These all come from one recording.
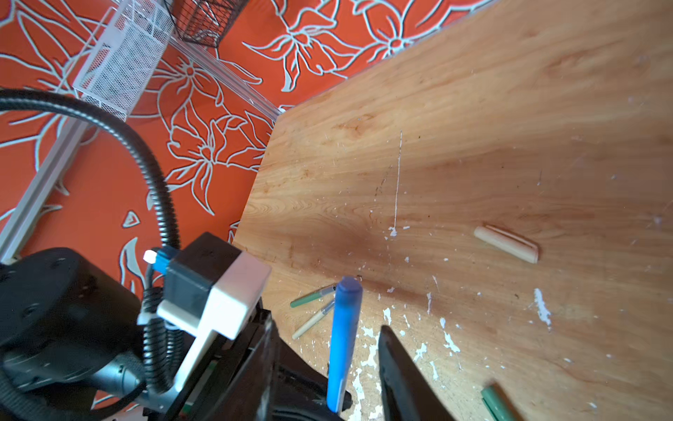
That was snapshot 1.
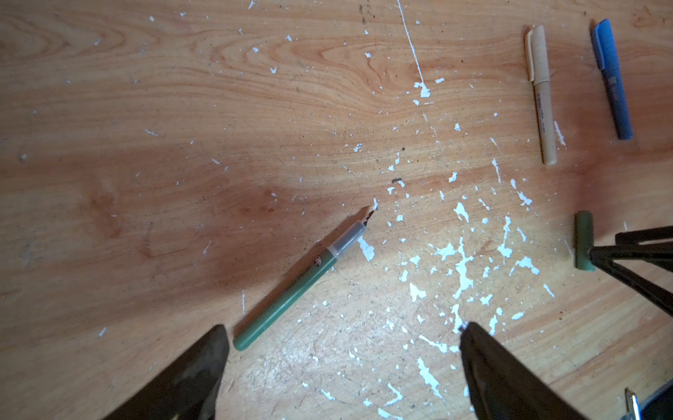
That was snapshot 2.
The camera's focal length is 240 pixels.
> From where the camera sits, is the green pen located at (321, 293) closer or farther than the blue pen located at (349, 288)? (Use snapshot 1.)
farther
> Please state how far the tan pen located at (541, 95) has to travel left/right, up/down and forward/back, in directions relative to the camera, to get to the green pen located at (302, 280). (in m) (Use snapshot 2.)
left 0.23; down 0.15; back 0.09
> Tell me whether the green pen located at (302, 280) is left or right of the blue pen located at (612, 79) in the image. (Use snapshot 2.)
left
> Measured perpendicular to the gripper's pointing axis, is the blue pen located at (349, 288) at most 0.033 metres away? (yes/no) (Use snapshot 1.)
yes
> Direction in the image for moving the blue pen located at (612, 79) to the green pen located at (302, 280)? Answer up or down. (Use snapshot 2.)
down
